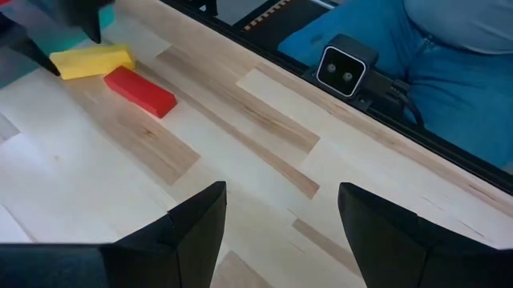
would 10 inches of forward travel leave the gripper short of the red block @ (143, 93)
no
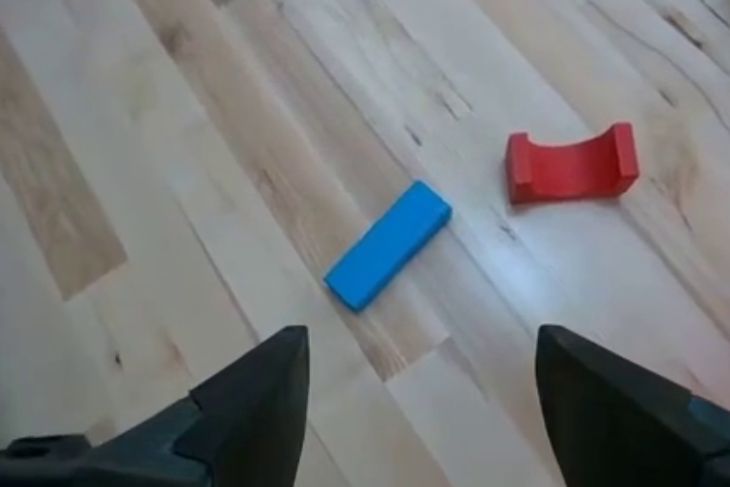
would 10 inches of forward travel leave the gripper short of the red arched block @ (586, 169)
no
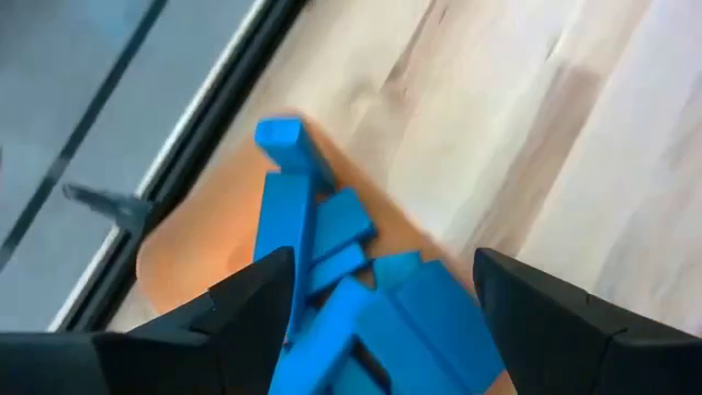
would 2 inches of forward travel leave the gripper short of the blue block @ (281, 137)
yes
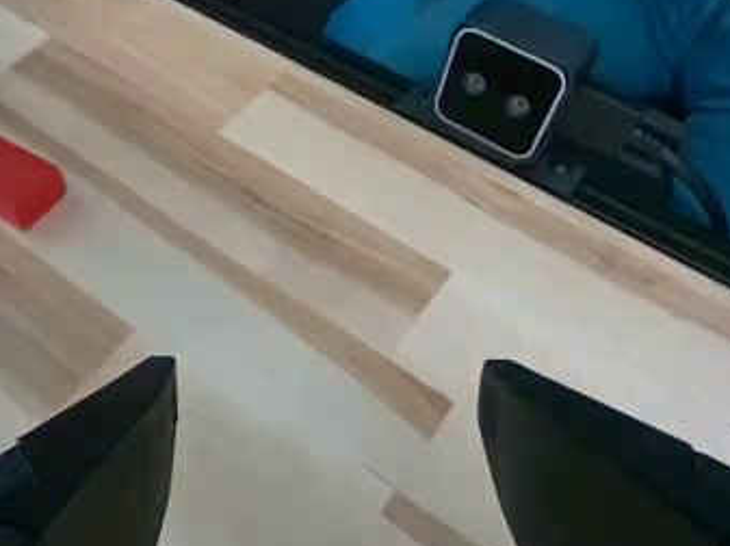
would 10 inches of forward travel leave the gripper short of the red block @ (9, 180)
no
